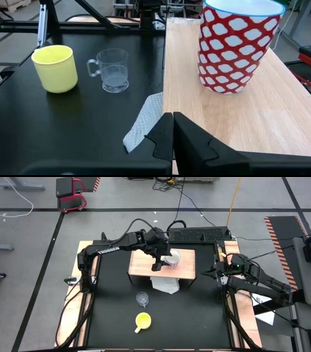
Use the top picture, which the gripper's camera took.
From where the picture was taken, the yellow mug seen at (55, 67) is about 42 cm away.
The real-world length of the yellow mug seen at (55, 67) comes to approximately 12 cm.
